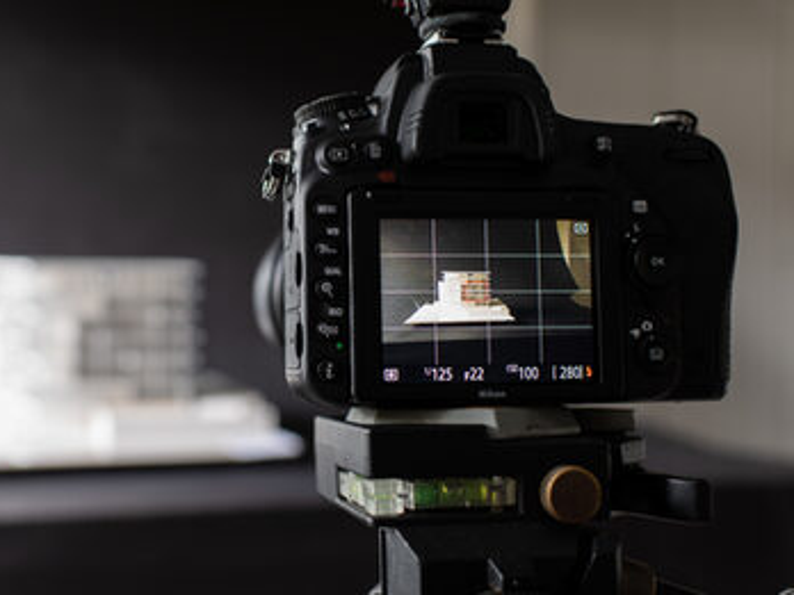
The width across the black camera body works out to 14.1cm.
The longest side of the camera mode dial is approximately 2.5cm.
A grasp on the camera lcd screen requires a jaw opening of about 6.6cm.
